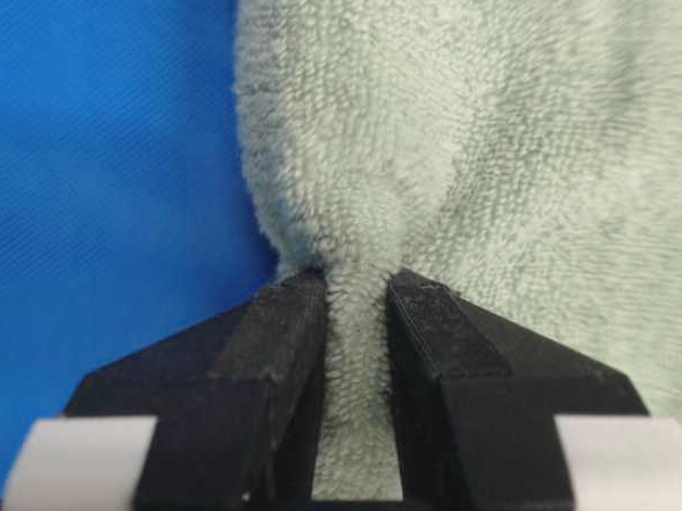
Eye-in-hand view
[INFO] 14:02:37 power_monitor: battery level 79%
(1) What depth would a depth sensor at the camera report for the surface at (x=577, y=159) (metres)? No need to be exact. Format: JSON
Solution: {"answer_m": 0.15}
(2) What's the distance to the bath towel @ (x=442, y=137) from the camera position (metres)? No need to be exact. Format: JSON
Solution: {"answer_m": 0.14}
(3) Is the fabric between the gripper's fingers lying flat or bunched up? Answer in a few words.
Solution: bunched up
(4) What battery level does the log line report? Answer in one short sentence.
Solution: The log reports a battery level of 79%.
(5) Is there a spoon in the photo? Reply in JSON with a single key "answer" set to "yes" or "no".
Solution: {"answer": "no"}
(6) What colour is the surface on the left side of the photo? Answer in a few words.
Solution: bright blue
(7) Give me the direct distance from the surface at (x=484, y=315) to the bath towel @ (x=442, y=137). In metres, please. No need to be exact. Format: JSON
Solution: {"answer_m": 0.04}
